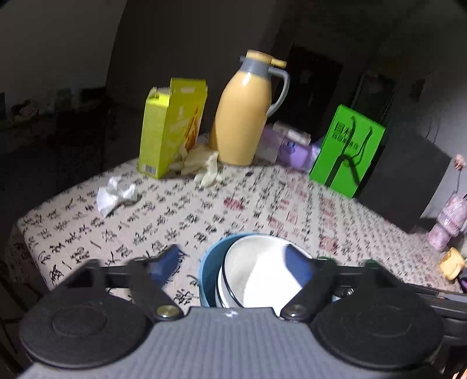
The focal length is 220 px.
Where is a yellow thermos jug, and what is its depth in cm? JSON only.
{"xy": [245, 111], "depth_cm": 52.9}
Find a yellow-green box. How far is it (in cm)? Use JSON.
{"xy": [172, 125], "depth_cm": 40.2}
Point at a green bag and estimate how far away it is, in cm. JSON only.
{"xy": [347, 149], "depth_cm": 63.8}
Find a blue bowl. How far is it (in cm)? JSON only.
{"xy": [209, 271], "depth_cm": 20.3}
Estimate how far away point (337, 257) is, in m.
0.387
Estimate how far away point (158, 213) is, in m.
0.349
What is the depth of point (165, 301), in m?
0.066
